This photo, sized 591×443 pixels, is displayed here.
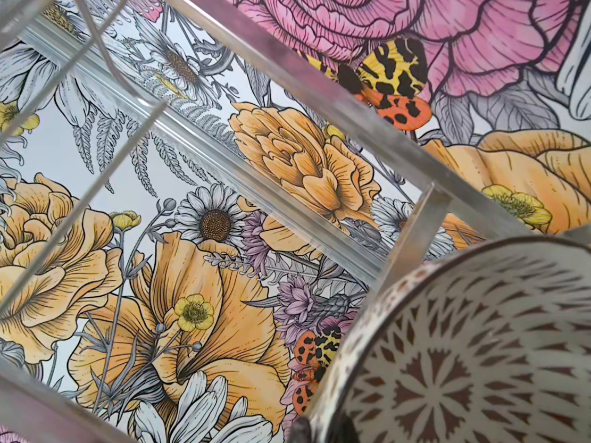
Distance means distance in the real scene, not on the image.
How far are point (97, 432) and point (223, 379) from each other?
0.51 meters

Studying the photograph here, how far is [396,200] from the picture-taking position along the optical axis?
1.409 ft

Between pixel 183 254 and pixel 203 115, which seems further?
pixel 183 254

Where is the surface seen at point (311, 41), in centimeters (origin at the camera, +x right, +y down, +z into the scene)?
(1.5, -13.7, 29.6)

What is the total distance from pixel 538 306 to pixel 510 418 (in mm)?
44

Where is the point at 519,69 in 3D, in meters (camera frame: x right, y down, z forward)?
(0.133, -0.083, 0.203)

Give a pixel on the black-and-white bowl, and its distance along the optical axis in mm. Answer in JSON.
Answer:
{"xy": [514, 390], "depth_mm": 132}

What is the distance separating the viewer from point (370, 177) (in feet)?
1.39

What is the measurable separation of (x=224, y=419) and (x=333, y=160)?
0.43 meters

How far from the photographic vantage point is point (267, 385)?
23.86 inches

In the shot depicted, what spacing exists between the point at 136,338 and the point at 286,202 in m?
0.32

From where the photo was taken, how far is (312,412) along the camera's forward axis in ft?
0.29

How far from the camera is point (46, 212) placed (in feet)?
1.99

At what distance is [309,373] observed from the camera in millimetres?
619

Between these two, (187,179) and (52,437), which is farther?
(187,179)

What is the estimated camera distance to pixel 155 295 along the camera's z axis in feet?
1.99

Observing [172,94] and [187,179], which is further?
[187,179]

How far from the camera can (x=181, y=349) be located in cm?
59.7
